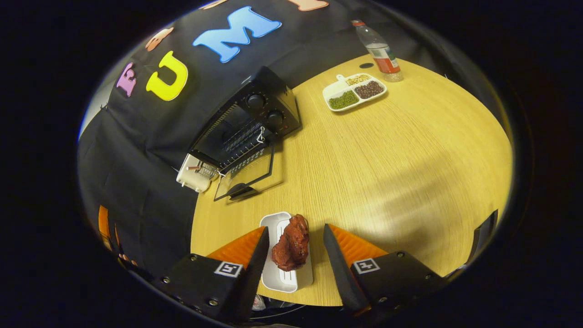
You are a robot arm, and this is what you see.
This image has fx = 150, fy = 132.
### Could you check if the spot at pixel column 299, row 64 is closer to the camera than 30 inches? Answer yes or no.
yes

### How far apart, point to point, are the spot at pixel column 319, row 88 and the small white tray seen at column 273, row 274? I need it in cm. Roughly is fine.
57

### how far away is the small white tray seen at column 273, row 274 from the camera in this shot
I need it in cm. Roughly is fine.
17

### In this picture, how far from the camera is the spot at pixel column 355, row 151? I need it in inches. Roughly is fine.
9

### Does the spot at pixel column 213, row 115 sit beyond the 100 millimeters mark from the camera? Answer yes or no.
yes

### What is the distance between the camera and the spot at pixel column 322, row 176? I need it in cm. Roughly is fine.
25

